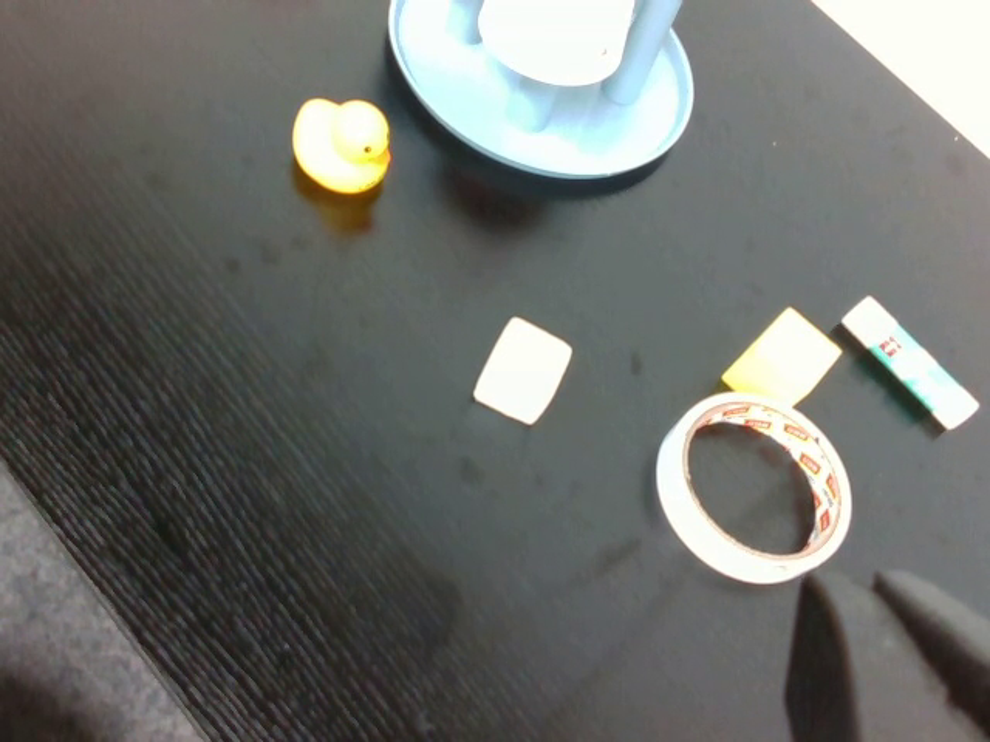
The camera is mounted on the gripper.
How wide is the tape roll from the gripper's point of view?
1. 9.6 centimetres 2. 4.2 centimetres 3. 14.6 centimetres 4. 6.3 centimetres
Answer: 1
